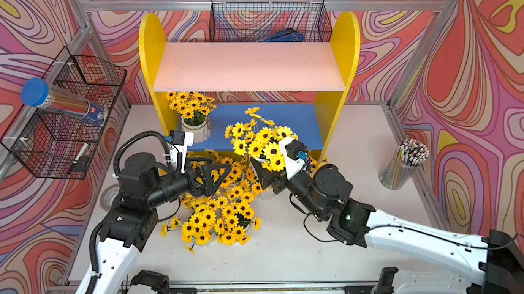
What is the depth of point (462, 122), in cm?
86.5
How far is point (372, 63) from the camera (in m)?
1.13
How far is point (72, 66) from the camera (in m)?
0.83
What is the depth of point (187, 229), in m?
0.73
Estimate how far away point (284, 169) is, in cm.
59.8
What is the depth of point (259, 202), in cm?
93.7
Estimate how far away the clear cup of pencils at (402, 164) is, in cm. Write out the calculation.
Endpoints: (382, 187), (421, 141)
Actual size ~ 20.9 cm
Size in pixels = sqrt((421 - 382)**2 + (187 - 141)**2) = 60 px
Focal length ~ 280 px
Distance = focal length * actual size / size in pixels = 280 * 20.9 / 60 = 97.5 cm
